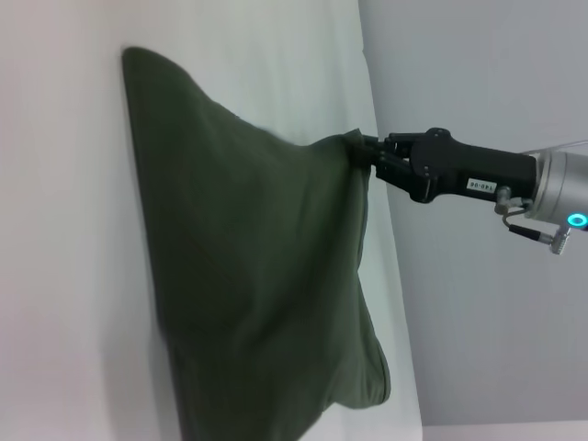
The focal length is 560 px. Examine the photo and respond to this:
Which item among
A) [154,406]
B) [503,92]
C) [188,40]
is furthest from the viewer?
[503,92]

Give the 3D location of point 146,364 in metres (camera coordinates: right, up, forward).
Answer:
(-0.065, -0.065, 0.260)

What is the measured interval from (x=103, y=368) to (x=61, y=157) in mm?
89

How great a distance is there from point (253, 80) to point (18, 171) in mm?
254

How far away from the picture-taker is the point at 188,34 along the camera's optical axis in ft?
1.153

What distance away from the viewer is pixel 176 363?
28.2cm

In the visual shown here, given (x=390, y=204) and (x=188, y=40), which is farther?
(x=390, y=204)

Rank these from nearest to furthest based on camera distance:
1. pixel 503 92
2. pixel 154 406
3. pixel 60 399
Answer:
1. pixel 60 399
2. pixel 154 406
3. pixel 503 92

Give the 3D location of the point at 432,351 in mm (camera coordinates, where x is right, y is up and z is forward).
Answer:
(216, -190, 840)

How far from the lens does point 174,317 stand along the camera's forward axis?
0.283 meters

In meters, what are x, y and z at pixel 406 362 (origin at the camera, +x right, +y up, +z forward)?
(0.166, -0.193, 0.785)

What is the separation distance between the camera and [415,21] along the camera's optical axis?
85.8cm

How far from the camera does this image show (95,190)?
0.812 feet

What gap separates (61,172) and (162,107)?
0.271 feet

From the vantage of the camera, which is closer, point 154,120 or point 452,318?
point 154,120

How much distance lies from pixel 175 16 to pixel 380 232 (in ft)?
1.584

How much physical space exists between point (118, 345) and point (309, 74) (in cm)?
40.3

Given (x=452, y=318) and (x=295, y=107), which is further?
(x=452, y=318)

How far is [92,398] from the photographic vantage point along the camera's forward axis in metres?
0.225

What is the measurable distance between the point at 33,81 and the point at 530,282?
0.739 meters

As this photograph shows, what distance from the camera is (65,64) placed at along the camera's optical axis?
9.60 inches

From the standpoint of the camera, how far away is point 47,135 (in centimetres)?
22.7

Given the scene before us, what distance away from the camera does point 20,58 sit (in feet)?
0.724
